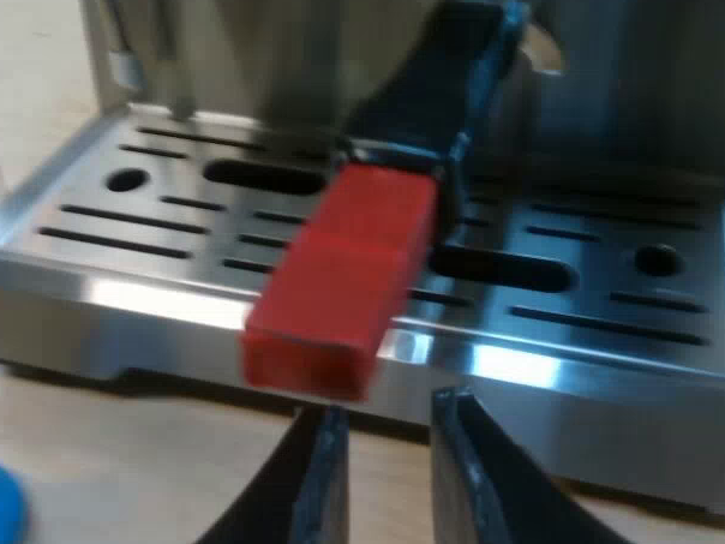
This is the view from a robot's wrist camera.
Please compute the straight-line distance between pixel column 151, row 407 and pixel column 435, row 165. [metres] My estimate is 0.203 metres.
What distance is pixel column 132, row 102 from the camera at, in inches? I'd estimate 14.5 inches.
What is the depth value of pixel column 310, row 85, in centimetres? Its depth is about 33.3 centimetres.
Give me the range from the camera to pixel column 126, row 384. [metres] Somewhere near 0.311 metres.
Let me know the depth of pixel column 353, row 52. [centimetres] Pixel column 353, row 52 sits about 31.7 centimetres away.
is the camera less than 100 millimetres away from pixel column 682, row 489 No.
